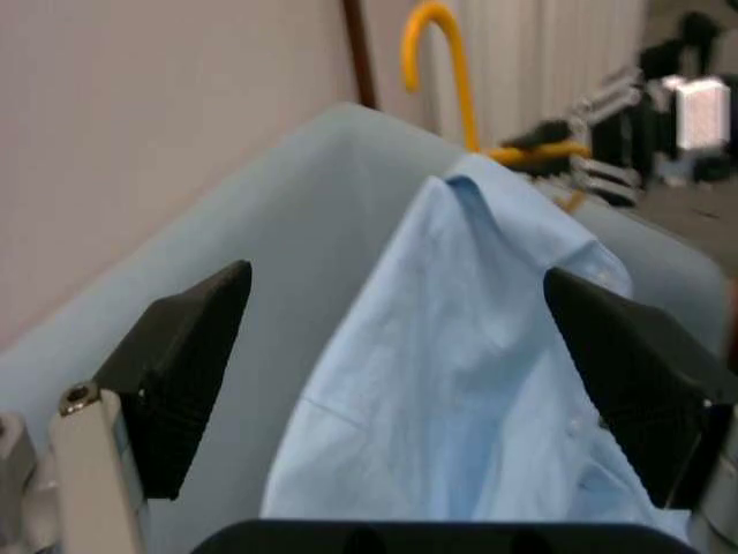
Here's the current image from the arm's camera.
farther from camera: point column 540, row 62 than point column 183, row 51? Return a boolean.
True
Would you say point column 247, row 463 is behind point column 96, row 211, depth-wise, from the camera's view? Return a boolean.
True
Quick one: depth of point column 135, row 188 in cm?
51.8 centimetres
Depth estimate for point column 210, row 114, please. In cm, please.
60.0 centimetres
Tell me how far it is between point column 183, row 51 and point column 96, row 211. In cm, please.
21.3 centimetres
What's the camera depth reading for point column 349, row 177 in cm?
76.2 centimetres
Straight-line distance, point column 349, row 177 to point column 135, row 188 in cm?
38.3 centimetres
